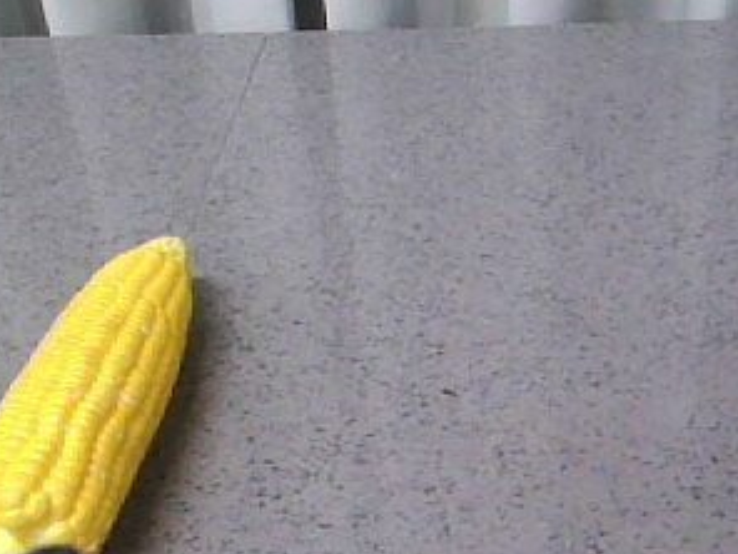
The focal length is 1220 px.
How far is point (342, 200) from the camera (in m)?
0.580
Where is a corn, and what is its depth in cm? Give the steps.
Pixel: (48, 467)
Opposite edges: (13, 383), (145, 448)
Apparent size = √((145 - 13)² + (448 - 383)²) = 147 px
Actual size ≈ 4.5 cm
Distance = focal length × actual size / apparent size = 1220 × 4.5 / 147 = 37.3 cm
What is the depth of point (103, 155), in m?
0.626
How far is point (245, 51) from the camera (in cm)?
72.9
